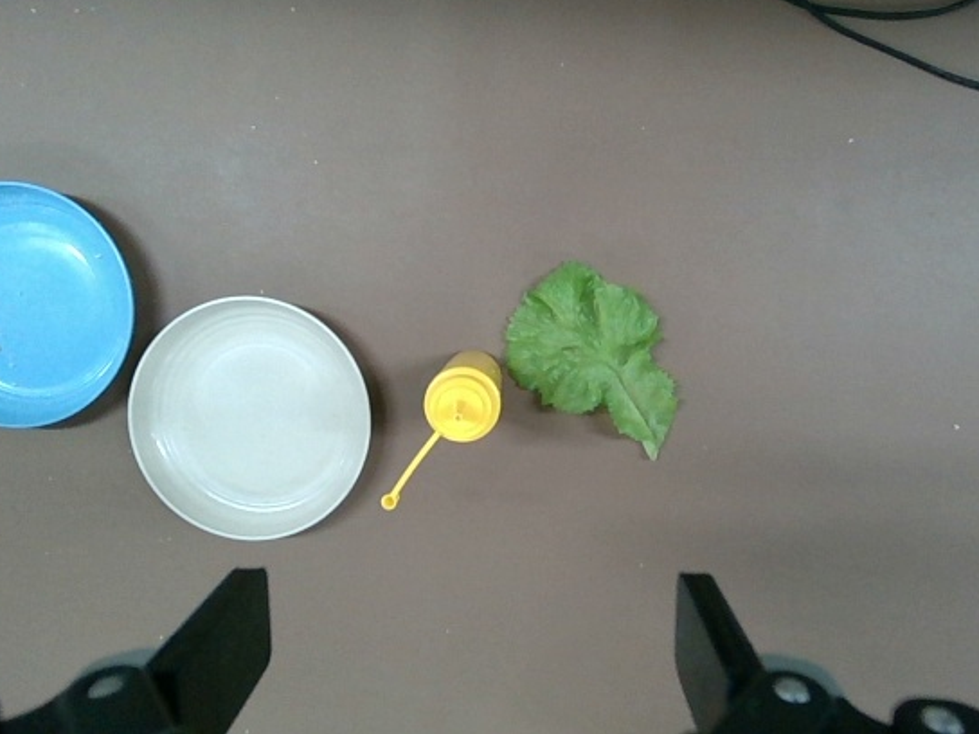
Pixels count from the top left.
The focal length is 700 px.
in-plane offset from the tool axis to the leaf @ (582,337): Right 0.06 metres, up 0.01 metres
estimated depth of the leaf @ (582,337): 0.56 metres
